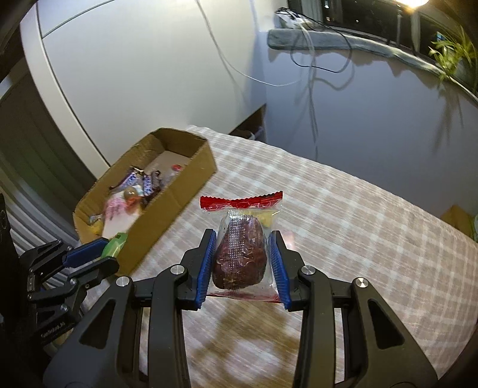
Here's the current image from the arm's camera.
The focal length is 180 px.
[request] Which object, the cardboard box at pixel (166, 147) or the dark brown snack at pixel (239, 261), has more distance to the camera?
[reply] the cardboard box
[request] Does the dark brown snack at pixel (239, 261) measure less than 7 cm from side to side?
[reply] yes
